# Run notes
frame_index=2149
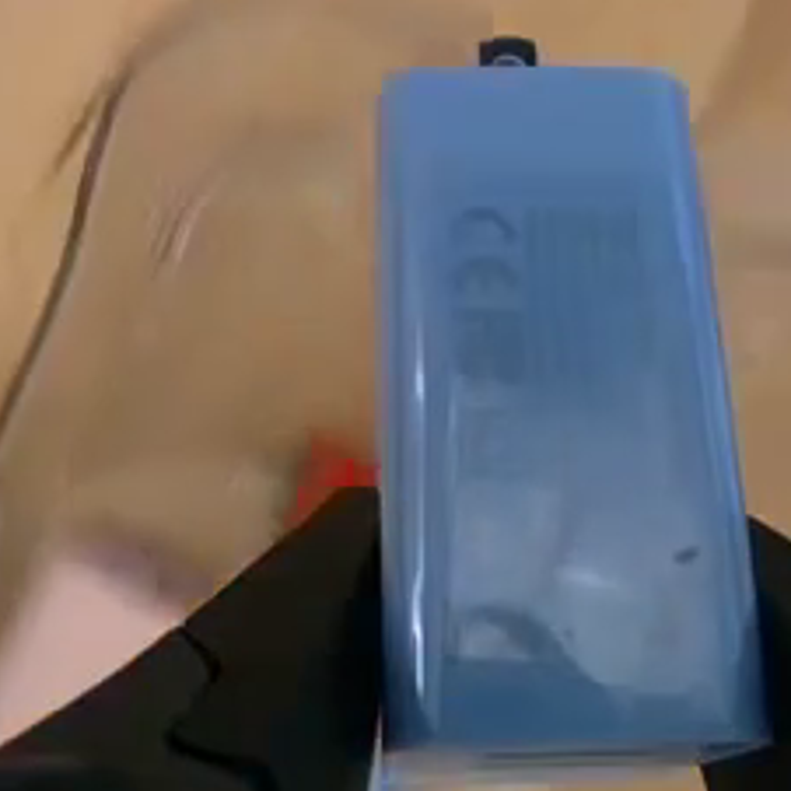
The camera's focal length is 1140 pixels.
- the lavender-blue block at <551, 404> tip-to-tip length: 55 mm
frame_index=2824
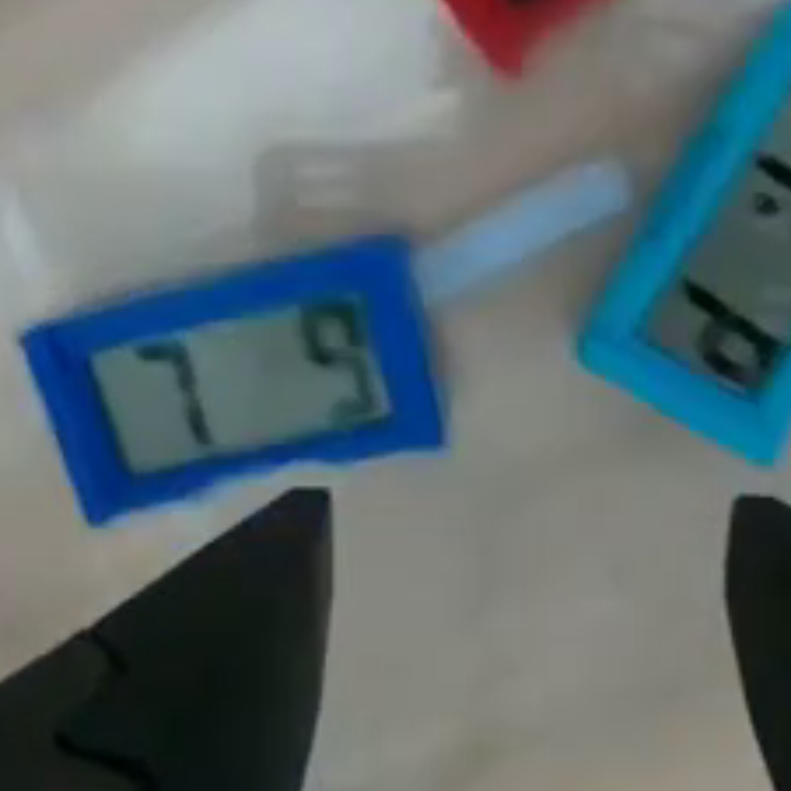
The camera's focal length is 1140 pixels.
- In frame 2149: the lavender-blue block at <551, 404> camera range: 85 mm
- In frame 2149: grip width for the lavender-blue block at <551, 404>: 27 mm
